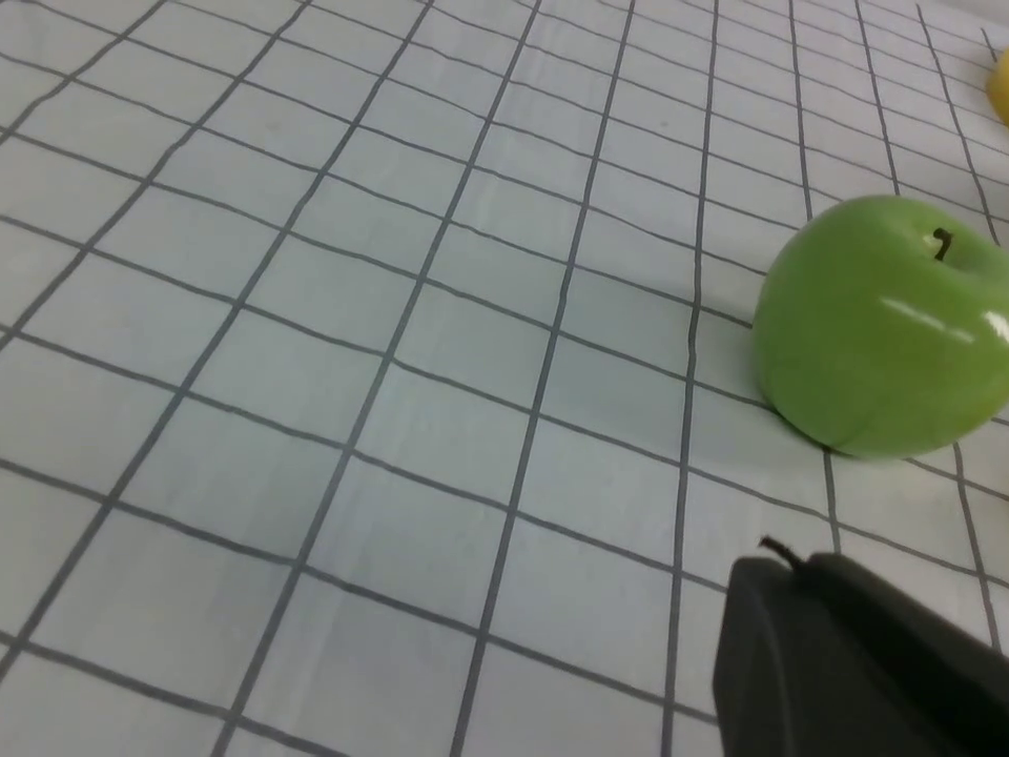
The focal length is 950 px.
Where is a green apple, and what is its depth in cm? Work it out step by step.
Location: (894, 322)
Edges: (823, 442), (958, 222)
Size in pixels = √((958 - 823)² + (442 - 222)²) = 258 px
True size ≈ 7.8 cm
Distance from the camera = focal length × true size / size in pixels = 950 × 7.8 / 258 = 28.7 cm
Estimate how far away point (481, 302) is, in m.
0.319
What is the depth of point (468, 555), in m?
0.249
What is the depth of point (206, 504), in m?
0.239
